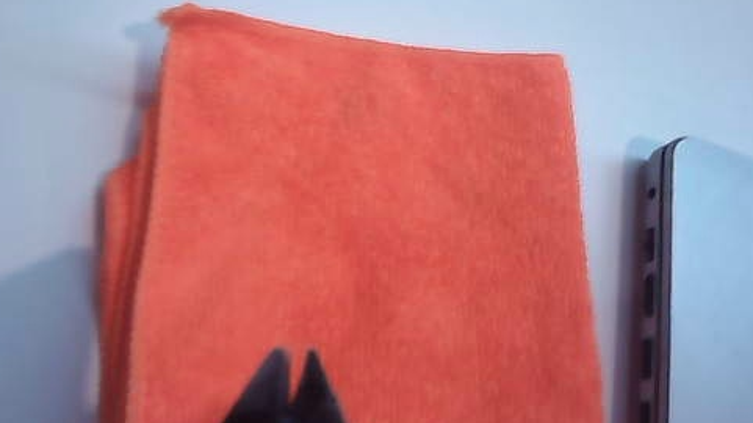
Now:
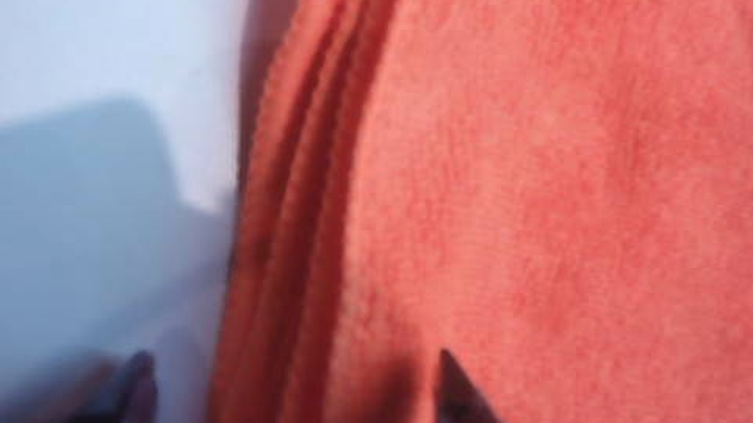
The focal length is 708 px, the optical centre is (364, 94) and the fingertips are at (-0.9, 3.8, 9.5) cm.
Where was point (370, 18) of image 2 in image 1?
[140, 232]
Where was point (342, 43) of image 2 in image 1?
[131, 250]
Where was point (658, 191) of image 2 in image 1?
[394, 295]
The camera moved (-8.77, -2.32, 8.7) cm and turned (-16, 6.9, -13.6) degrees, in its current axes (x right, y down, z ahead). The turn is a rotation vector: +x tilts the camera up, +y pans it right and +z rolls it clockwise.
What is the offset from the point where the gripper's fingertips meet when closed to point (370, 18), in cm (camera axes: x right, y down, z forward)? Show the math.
Match in image 1: (140, 232)
Lens distortion: small
With the camera's turn undone = (140, 232) rotated by (16, -6.9, 13.6) degrees = (40, -34)
Shift in x = 40 − 370 = -330 px
Pixels from centre = 40 − 364 = -324 px
Depth = (focal length × move right − pixels from centre × move ahead) ÷ shift = (708 × (-8.77) − (-324) × 8.7) ÷ (-330) = (-6209.16 − (-2818.8)) ÷ (-330) = -3390.36 ÷ (-330) = 10.3 cm
Right of the camera = (x − centre x) × depth ÷ focal length = (370 − 364) × 10.3 ÷ 708 = 0.1 cm
Down from the camera = (y − centre y) × depth ÷ focal length = (18 − 94) × 10.3 ÷ 708 = -1.1 cm
From the fingertips = (right, down, depth) − fingertips = (0.1, -1.1, 10.3) − (-0.9, 3.8, 9.5) = (1.0, -4.9, 0.8) cm
If I closed now, would that point be between the fingertips? no
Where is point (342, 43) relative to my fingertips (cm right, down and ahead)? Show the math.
Match in image 1: (131, 250)
Lens distortion: small
With the camera's turn undone = (131, 250) rotated by (16, -6.9, 13.6) degrees = (28, -18)
Shift in x = 28 − 342 = -314 px
Pixels from centre = 28 − 364 = -336 px
Depth = (focal length × move right − pixels from centre × move ahead) ÷ shift = (708 × (-8.77) − (-336) × 8.7) ÷ (-314) = (-6209.16 − (-2923.2)) ÷ (-314) = -3285.96 ÷ (-314) = 10.5 cm
Right of the camera = (x − centre x) × depth ÷ focal length = (342 − 364) × 10.5 ÷ 708 = -0.3 cm
Down from the camera = (y − centre y) × depth ÷ focal length = (43 − 94) × 10.5 ÷ 708 = -0.8 cm
From the fingertips = (right, down, depth) − fingertips = (-0.3, -0.8, 10.5) − (-0.9, 3.8, 9.5) = (0.6, -4.6, 1.0) cm
If I closed now, would that point be between the fingertips? no
